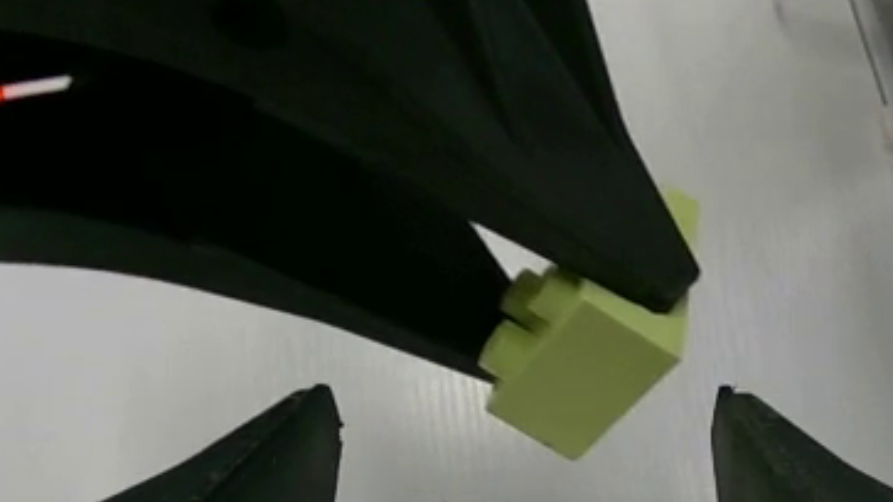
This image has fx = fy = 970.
Can you tell whether the yellow-green lego near (581, 353) is broader than 1.3 cm? Return JSON. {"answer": true}
